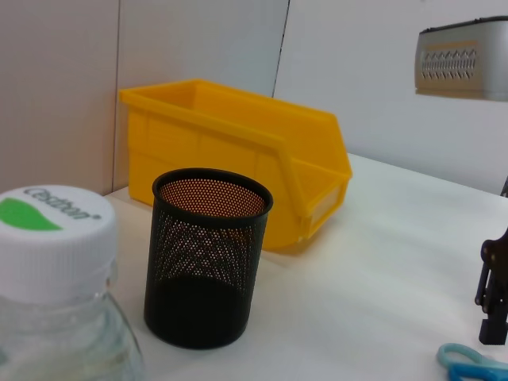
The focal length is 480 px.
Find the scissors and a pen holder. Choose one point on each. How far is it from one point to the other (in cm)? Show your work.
Scissors: pixel (482, 368), depth ≈ 34.5 cm
Pen holder: pixel (212, 266), depth ≈ 31.2 cm
Offset in the image plane ≈ 20.4 cm
Depth offset = 34.5 - 31.2 = 3.3 cm
Total distance = sqrt(offset in the image plane^2 + depth offset^2) = sqrt(20.4^2 + 3.3^2) = 20.7 cm
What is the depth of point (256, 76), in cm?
78.0
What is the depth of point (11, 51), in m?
0.381
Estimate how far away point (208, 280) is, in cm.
31.6
